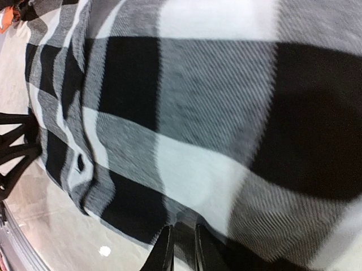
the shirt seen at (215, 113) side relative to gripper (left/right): Right
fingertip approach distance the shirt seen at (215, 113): 0.007 meters
